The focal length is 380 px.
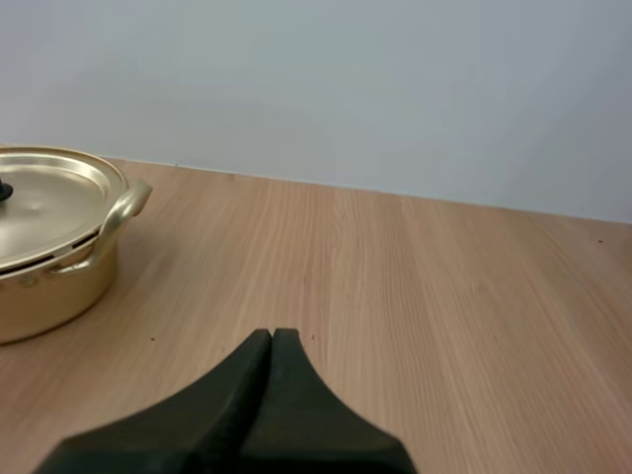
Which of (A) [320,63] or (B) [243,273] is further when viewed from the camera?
(A) [320,63]

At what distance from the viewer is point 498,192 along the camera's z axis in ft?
1.588

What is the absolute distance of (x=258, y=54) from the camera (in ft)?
1.337

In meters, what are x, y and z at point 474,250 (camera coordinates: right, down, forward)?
(0.166, 0.010, 0.406)

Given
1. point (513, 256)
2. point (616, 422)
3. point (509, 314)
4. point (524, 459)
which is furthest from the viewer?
point (513, 256)

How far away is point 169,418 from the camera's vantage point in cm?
6.1

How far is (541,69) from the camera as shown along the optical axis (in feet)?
1.316

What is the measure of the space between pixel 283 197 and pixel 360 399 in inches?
10.45

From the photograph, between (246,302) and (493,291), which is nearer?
(246,302)

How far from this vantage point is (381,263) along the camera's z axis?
368 millimetres

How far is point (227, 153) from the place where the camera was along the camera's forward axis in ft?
1.553

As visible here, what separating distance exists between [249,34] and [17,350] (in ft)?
1.138

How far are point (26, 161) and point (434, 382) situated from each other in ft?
1.176

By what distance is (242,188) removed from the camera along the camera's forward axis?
1.502 ft

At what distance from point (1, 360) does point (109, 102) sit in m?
0.320

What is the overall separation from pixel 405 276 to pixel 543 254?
17.8 cm

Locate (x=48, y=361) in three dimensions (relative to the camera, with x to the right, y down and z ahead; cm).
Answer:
(-17.1, 7.7, 24.1)

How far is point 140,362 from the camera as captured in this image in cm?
24.8

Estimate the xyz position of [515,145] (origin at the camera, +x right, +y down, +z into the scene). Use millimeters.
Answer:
(233, -113, 449)

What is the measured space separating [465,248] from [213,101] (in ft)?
1.069

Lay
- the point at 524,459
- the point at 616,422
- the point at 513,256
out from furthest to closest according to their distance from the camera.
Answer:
1. the point at 513,256
2. the point at 616,422
3. the point at 524,459

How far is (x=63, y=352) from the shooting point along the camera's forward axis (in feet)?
0.814

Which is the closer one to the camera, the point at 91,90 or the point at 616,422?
the point at 616,422
